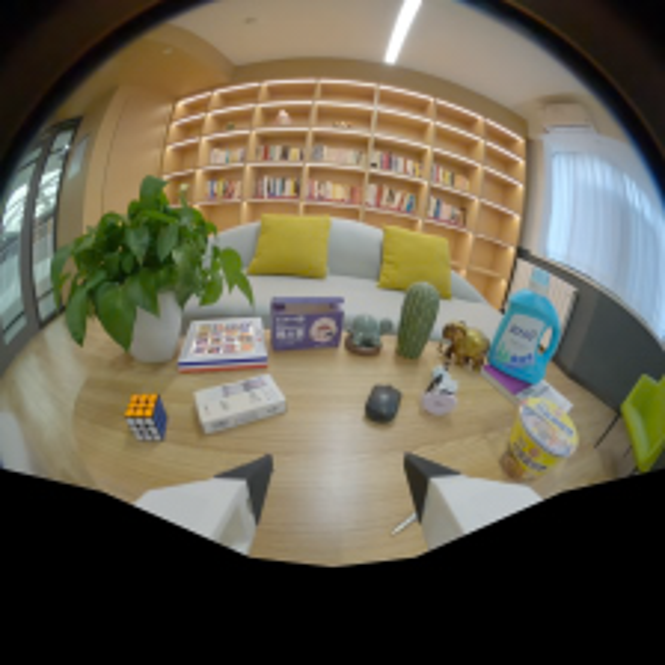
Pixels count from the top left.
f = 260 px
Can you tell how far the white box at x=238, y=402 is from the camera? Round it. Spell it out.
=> fifteen inches
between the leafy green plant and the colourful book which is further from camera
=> the colourful book
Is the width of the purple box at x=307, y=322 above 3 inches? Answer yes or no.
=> yes
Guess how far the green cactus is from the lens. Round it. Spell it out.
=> twenty-two inches
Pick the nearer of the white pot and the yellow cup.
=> the yellow cup
